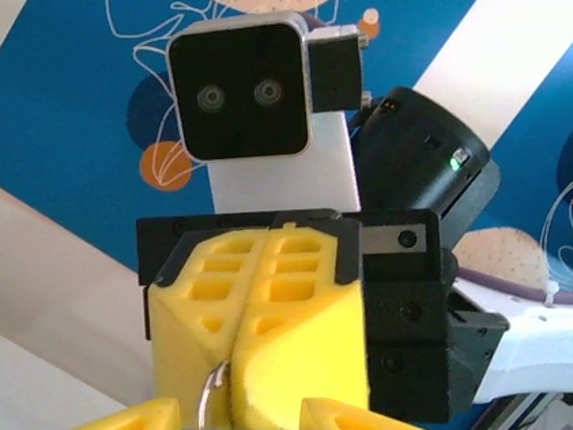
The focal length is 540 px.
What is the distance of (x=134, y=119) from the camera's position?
0.613m

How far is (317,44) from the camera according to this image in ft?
0.543

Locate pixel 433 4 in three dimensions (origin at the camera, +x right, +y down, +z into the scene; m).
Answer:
(0.166, -0.240, 0.632)

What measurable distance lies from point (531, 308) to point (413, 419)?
18.9 centimetres

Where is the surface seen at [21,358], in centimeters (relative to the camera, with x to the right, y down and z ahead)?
(-29.7, 16.1, 56.8)

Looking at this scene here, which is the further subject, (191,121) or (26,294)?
(26,294)

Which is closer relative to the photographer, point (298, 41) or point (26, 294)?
point (298, 41)

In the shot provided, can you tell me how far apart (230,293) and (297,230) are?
37 millimetres

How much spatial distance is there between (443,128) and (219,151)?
11.1cm

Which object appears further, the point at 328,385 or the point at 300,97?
the point at 300,97

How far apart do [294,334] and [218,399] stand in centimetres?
1.9

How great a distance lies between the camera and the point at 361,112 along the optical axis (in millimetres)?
268

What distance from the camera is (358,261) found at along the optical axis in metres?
0.132

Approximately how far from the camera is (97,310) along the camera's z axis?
2.153 feet

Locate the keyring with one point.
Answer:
(206,399)

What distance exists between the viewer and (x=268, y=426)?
10.0 cm

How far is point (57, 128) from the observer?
603mm

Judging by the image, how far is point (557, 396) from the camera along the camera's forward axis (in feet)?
1.409
